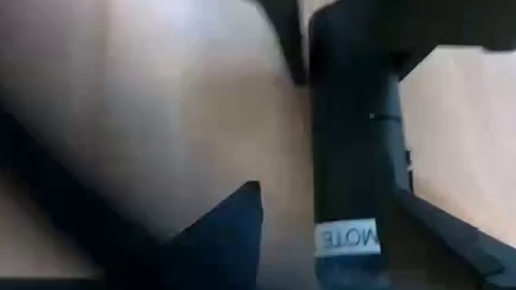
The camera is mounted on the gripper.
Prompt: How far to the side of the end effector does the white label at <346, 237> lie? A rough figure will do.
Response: In the left-right direction, the white label at <346, 237> is displaced from the claw by 0.01 meters to the right.

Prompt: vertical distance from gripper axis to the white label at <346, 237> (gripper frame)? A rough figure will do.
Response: In the eye-in-hand camera, the up/down gap between the gripper's aim and the white label at <346, 237> is 0.03 meters down.

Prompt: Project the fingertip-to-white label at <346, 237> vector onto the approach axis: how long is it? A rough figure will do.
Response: The fingertips would draw level with the white label at <346, 237> after a forward move of 0.02 meters.

